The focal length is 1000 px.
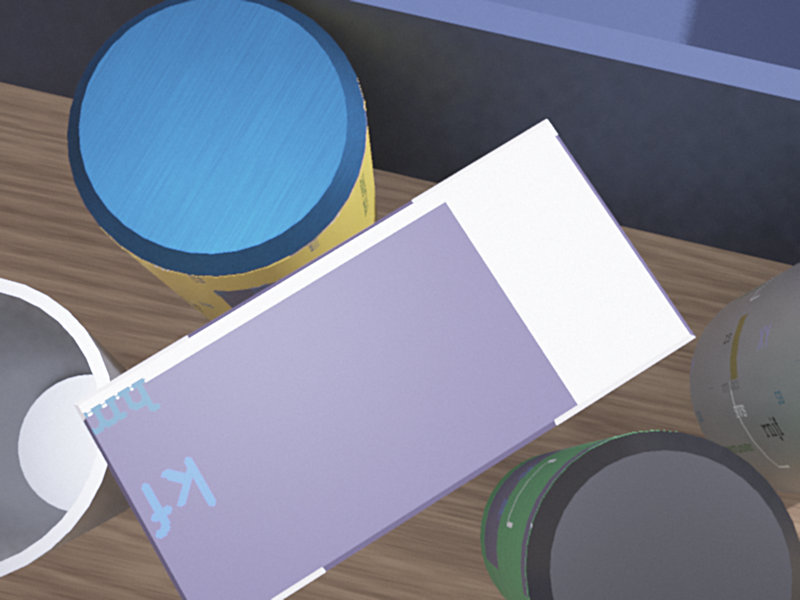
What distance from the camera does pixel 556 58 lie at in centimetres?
22.6

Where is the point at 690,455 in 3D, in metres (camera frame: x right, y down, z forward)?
(0.055, 0.030, 0.190)

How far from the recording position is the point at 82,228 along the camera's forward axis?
0.338m

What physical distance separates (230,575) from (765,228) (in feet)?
0.718

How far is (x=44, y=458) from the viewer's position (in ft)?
1.050

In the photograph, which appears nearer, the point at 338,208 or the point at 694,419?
the point at 338,208

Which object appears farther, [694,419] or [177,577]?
[694,419]

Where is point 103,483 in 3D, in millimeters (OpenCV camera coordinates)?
(-69, 43, 232)

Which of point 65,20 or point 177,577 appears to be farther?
point 65,20

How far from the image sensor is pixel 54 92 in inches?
13.55

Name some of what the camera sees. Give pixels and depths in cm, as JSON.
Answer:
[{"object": "can", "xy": [222, 146], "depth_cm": 21.5}]

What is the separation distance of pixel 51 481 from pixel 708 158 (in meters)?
0.222

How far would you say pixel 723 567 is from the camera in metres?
0.186

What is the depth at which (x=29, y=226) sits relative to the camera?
13.32 inches

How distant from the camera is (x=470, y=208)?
0.501 ft

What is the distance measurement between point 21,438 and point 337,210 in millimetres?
164

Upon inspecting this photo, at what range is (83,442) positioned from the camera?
1.053ft

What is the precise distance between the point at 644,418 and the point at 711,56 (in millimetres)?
140
